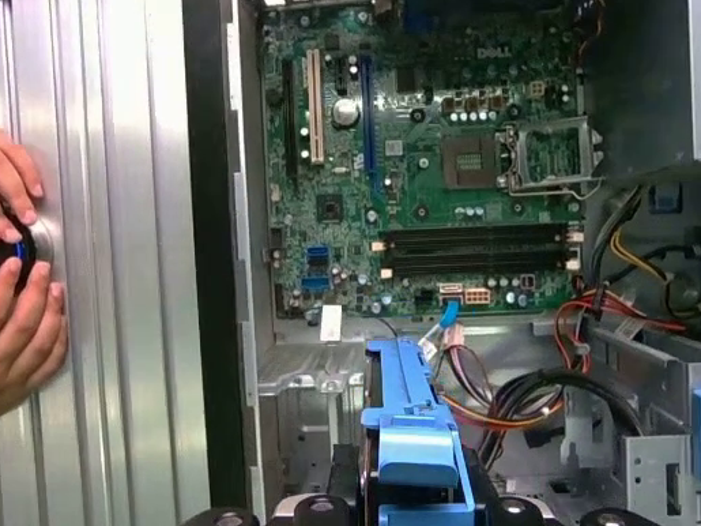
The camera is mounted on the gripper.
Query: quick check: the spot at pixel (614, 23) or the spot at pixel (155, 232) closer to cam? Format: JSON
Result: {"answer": "spot at pixel (614, 23)"}
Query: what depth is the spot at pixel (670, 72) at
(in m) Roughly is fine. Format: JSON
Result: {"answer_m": 0.29}
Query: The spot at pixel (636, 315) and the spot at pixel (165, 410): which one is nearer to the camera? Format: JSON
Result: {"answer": "spot at pixel (636, 315)"}
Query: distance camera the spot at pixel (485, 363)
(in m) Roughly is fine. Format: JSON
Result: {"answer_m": 0.43}
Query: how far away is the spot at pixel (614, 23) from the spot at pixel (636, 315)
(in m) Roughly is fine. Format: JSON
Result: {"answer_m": 0.20}
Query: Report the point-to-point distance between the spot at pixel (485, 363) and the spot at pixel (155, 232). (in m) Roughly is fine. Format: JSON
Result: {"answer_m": 0.29}
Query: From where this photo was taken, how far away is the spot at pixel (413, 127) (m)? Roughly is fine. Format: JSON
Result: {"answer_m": 0.42}
